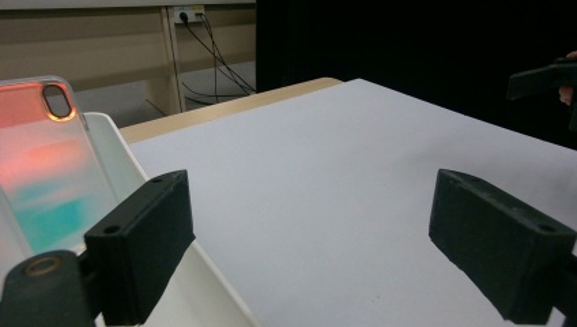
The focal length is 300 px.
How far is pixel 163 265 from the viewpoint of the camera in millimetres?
77

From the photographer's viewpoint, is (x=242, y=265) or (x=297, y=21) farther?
(x=297, y=21)

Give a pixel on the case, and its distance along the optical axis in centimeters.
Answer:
(41, 169), 24.6 centimeters

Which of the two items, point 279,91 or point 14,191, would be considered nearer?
point 14,191

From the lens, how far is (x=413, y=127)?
0.50 meters

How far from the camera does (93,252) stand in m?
0.06

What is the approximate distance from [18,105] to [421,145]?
471 mm

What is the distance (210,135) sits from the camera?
0.44 m

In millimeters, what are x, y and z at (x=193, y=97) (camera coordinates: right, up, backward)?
(-681, 476, -2115)

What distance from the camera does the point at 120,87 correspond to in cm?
224.5

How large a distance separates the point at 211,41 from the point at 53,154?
155.0 centimetres

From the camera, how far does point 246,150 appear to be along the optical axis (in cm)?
41.0

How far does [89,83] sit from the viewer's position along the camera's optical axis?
4.591ft

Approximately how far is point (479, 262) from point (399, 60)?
46.85 inches

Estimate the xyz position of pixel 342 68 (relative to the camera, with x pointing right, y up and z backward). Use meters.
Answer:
(0.243, 0.433, -1.347)

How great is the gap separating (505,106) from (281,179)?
0.89 metres

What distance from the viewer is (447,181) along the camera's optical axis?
0.287 feet

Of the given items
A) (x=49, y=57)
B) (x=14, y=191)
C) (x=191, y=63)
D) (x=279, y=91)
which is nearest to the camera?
(x=14, y=191)
